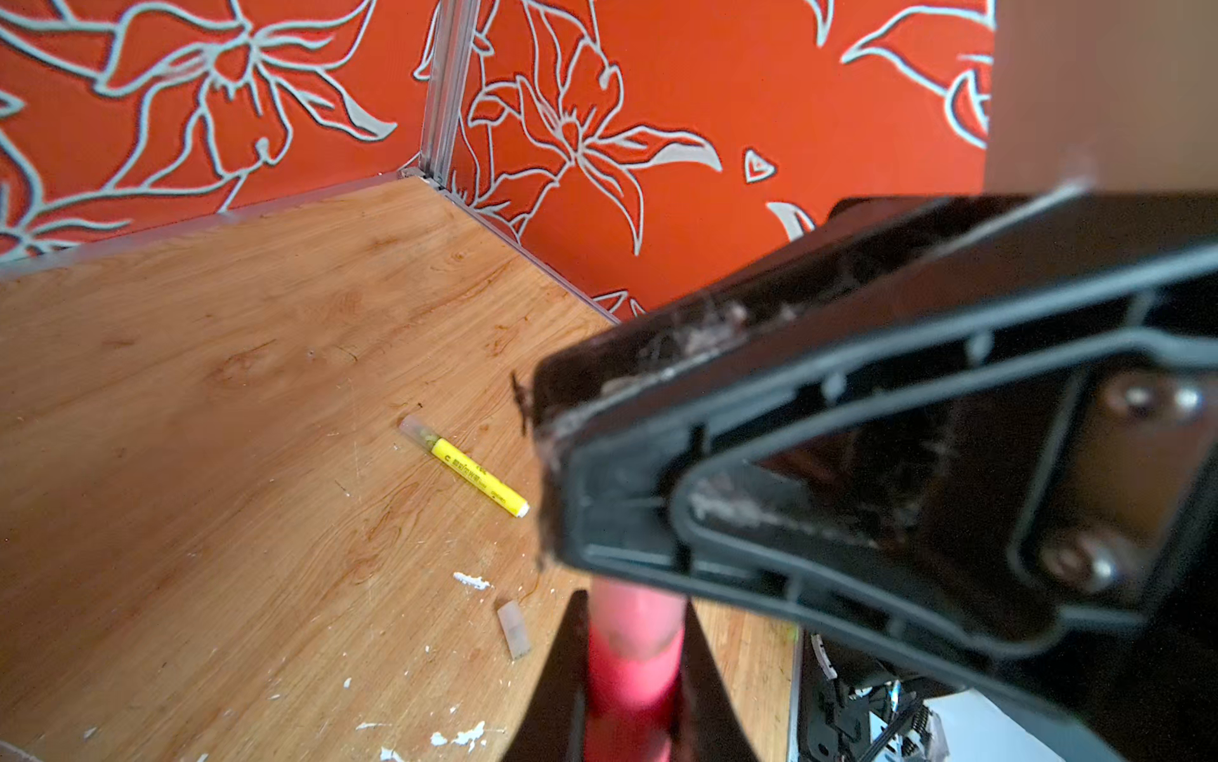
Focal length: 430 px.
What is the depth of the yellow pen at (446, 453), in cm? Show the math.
True size: about 13.5 cm
Edges: (403, 420), (526, 513)
Size in the image = sqrt((526 - 403)^2 + (513 - 420)^2) = 154 px
Depth = focal length * true size / size in the image = 430 * 13.5 / 154 = 37.7 cm
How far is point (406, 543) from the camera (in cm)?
33.2
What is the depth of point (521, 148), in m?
0.647
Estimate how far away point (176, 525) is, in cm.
28.0
